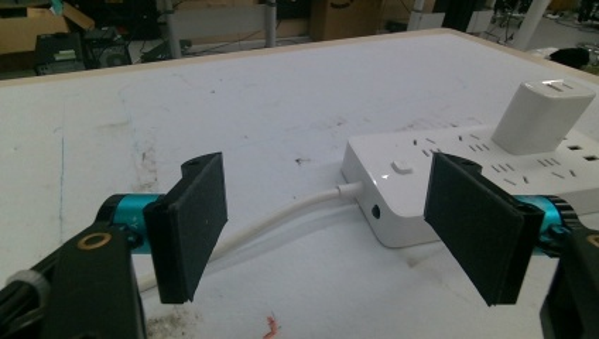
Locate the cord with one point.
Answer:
[281,215]

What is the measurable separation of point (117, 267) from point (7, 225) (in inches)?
8.01

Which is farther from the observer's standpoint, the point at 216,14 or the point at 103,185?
the point at 216,14

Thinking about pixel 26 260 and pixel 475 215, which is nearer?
pixel 475 215

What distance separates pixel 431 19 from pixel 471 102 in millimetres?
2108

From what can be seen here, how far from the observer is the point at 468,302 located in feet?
0.558

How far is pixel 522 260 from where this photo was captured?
71mm

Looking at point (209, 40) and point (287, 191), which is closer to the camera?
point (287, 191)

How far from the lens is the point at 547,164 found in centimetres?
22.7

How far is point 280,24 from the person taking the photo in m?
2.708

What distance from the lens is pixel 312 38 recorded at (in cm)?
275.9

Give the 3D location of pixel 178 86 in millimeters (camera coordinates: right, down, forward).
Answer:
(-142, -97, 357)

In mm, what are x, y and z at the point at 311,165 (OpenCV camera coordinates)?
(10, -3, 257)

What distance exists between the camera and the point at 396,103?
0.356 meters

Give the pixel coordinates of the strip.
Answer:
[417, 191]

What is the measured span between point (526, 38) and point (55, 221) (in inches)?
100.24

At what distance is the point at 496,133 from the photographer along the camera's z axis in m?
0.244

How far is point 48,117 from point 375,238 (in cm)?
31.7

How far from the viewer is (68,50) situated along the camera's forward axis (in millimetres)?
1295
